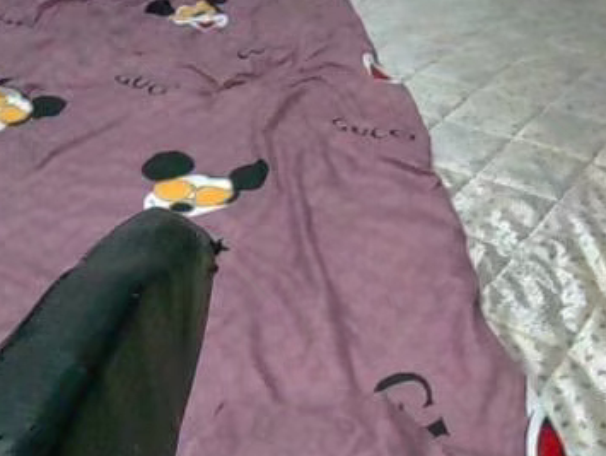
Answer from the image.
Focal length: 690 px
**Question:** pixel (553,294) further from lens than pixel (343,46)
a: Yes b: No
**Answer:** b

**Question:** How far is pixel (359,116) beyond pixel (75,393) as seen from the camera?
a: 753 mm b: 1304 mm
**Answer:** a

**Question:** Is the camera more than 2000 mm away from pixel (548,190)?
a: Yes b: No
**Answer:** b

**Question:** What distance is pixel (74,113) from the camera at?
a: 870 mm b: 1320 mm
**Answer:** a

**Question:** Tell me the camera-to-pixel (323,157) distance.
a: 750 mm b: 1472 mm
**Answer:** a

